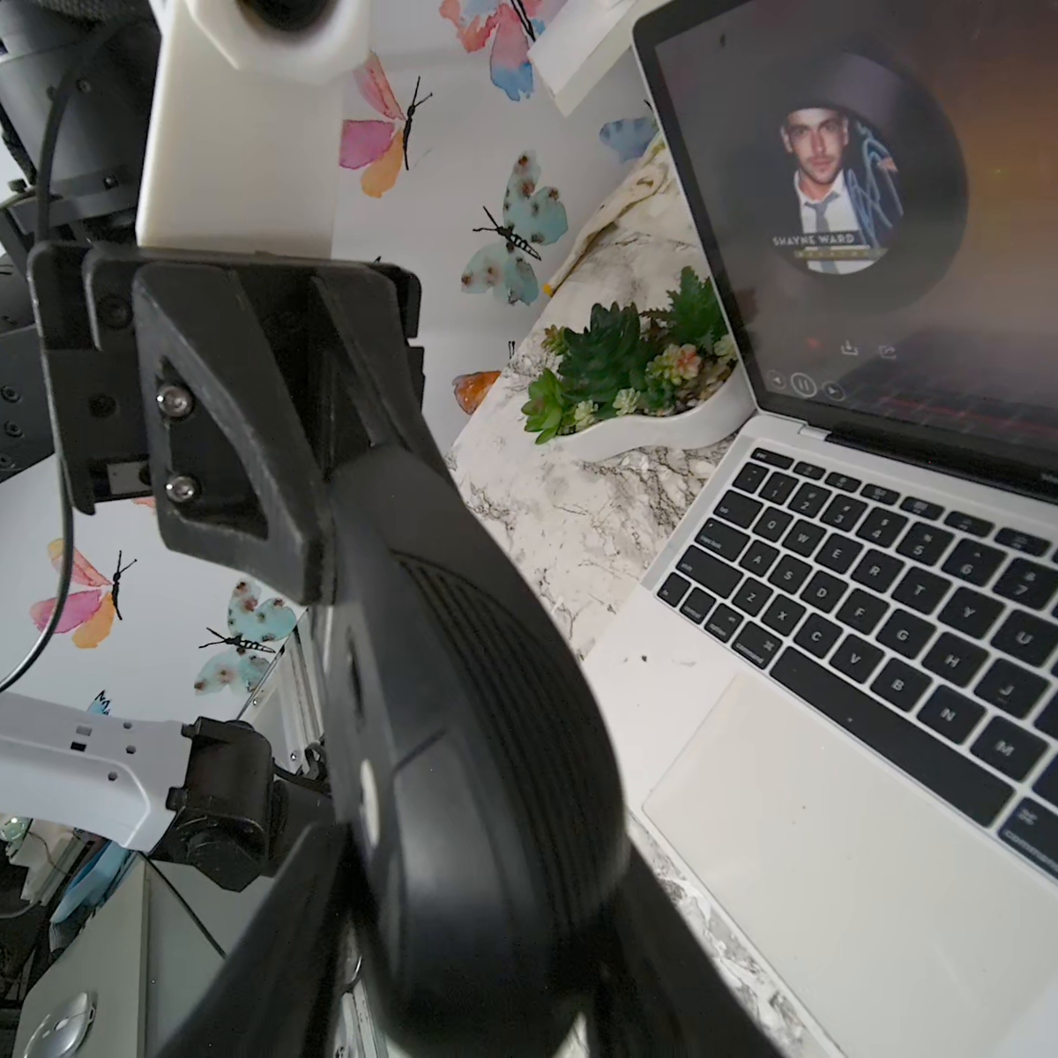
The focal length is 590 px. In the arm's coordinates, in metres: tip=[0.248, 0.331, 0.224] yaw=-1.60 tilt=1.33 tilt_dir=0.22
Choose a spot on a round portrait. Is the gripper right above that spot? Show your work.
Round portrait: pixel (827, 155)
Spot straight below the gripper: (907, 1010)
Error right in the picture ≈ 0.118 m (as if seen from straight overhead; perspective puts the point's pixel left of the landing spot)
Error up in the picture ≈ 0.219 m
Picture right, in the arm's axes = (cos(yaw), sin(yaw)) = (cos(-1.60), sin(-1.60)) = (-0.029, -1.000)
Picture up, in the arm's axes = (-sin(yaw), cos(yaw)) = (1.000, -0.029)
Move = error right × picture right + error up × picture up = 0.118 × (-0.029, -1.000) + 0.219 × (1.000, -0.029) = (0.216, -0.124) m
New position = tip + move = (0.248, 0.331) + (0.216, -0.124) = (0.464, 0.207) m
Length of the move = √(0.216² + (-0.124)²) = 0.249 m
Lined up (within 0.02 m)? 0.249 ≥ 0.02, so no
